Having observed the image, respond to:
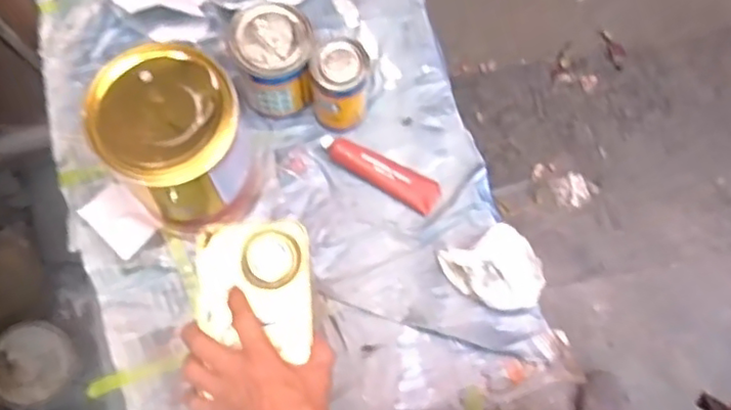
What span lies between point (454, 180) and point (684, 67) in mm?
937

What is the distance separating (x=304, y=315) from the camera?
1.975ft

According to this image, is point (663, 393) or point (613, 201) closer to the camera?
point (663, 393)

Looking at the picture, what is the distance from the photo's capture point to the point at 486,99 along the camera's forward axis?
154.2cm

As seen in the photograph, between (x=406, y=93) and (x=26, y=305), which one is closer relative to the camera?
(x=406, y=93)

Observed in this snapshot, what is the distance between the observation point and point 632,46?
165.8 cm

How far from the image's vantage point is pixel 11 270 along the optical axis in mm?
1308

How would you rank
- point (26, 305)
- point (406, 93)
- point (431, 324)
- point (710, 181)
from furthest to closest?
point (710, 181) → point (26, 305) → point (406, 93) → point (431, 324)

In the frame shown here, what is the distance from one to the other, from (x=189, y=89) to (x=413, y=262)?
1.159 ft

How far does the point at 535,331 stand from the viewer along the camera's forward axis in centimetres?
80.6

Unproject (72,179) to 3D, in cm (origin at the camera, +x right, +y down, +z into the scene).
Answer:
(-39.4, -3.4, 85.9)

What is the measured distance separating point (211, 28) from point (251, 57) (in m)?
0.17

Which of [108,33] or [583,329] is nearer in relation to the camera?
[108,33]

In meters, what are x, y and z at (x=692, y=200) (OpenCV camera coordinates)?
(0.732, -0.008, 1.465)

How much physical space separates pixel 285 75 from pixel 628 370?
3.251 ft

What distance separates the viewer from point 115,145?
0.67m

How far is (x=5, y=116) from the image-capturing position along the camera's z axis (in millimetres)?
1334

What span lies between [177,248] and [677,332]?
108.0 centimetres

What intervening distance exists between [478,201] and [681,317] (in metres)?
0.76

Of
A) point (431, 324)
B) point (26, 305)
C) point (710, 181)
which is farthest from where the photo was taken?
point (710, 181)

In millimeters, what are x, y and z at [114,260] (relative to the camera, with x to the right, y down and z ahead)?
(-322, 71, 816)

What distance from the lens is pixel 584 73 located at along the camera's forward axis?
5.148ft

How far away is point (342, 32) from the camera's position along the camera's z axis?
36.66 inches
